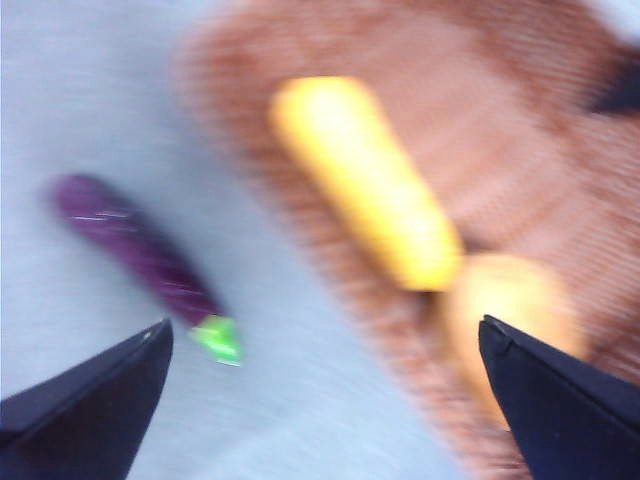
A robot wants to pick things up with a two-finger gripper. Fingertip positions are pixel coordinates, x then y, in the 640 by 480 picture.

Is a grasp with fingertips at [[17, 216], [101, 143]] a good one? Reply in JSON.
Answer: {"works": false, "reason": "slips"}

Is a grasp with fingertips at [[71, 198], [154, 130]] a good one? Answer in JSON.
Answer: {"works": false, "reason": "finger_hits_object"}

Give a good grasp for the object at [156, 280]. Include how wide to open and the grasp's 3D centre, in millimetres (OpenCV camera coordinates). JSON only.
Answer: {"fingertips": [[106, 272], [162, 218]], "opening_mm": 54, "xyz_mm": [-139, 3, 330]}

